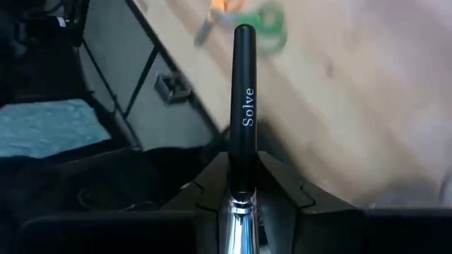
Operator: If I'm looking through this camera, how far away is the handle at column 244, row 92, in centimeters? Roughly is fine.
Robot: Roughly 10 cm
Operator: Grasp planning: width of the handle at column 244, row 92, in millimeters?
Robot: Roughly 11 mm
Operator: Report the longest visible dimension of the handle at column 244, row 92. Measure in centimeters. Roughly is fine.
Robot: Roughly 8 cm
